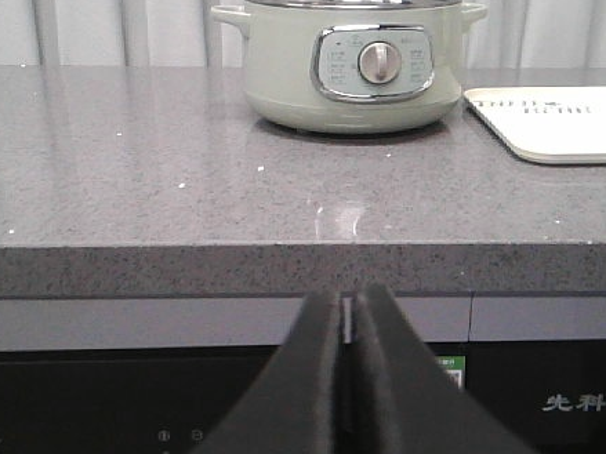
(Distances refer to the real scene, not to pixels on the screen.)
the point at 312,387 distance from the point at 54,307:
456 mm
the point at 312,387 depth:
86 mm
viewer distance to the point at 54,307:
505 mm
the point at 10,61 vs the point at 327,356 depth delta:
992 mm
the point at 537,62 depth estimate:
1056 mm
the point at 29,424 depth from viewpoint:
547 mm
estimated 3D distance, the point at 10,61 to the point at 327,356:
1129 mm
